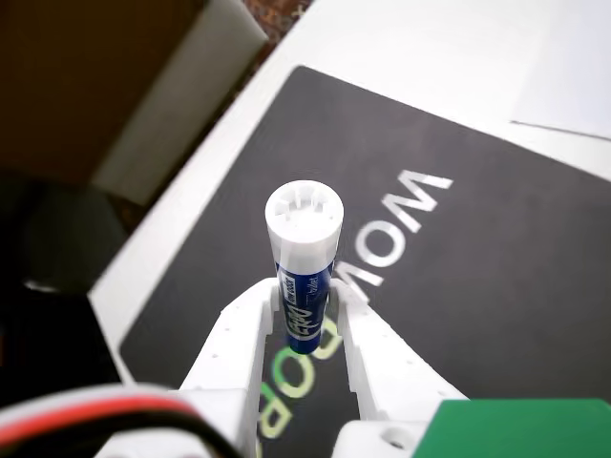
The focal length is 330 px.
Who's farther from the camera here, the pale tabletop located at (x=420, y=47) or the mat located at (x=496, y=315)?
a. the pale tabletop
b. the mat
a.
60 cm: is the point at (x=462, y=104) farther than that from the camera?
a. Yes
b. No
b.
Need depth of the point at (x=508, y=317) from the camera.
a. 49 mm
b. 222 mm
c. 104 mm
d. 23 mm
b.
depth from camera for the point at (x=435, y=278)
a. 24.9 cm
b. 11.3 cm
a.
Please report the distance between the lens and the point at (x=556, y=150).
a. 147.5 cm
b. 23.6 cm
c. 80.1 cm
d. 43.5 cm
b.
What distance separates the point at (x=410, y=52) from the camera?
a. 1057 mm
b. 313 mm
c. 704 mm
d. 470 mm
b.
